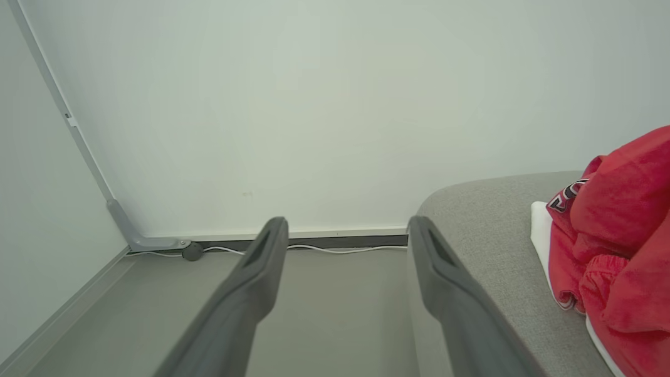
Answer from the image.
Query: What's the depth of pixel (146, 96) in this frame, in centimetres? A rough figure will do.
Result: about 78 centimeters
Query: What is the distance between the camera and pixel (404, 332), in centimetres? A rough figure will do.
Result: about 64 centimeters
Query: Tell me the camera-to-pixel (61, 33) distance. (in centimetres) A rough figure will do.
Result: about 72 centimeters
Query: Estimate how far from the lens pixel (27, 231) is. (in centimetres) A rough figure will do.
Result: about 68 centimeters
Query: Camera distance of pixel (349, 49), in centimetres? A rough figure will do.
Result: about 67 centimeters
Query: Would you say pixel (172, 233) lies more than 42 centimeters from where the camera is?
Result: yes
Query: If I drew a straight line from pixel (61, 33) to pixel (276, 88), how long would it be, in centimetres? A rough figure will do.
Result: about 53 centimeters
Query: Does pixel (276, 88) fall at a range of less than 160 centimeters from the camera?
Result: yes
